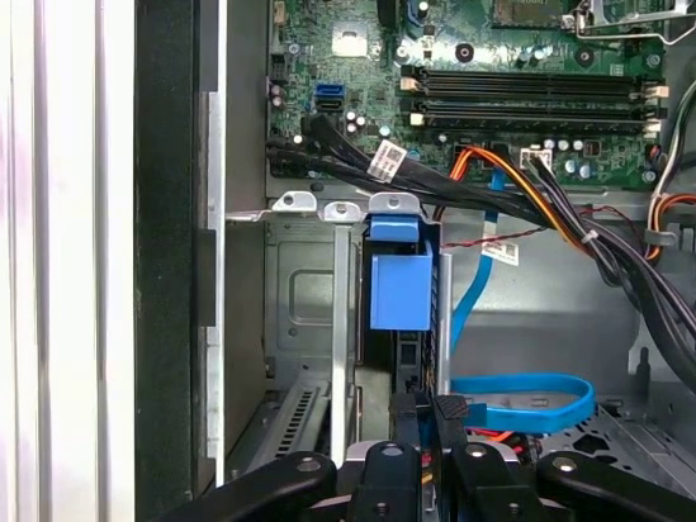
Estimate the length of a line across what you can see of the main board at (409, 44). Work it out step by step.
True span ≈ 24.3 cm
Edge pixels: (273, 40), (662, 52)
Apparent span = √((662 - 273)² + (52 - 40)²) = 389 px
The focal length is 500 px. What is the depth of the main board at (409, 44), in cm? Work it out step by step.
Depth = focal length × true span / apparent span = 500 × 24.3 / 389 = 31.2 cm
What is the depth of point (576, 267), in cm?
33.7
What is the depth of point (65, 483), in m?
0.340
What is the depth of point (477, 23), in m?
0.312
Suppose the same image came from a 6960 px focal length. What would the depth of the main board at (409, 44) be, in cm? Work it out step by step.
Depth = focal length × true span / apparent span = 6960 × 24.3 / 389 = 434.8 cm
